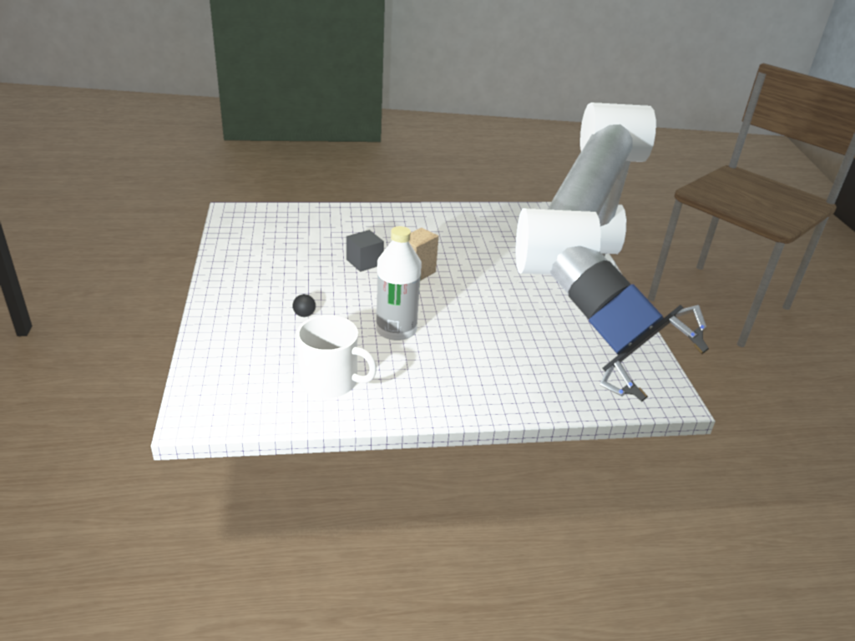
Q1. Q: distance between the block @ (363,249) and the mug @ (331,365) in cm?
A1. 36

Q2. Can you tell how far the block @ (363,249) is from the camera in cm?
A2. 136

Q3. Tell me how far into the scene the ball @ (304,305) sits, measured from the camera. Answer in cm.
A3. 123

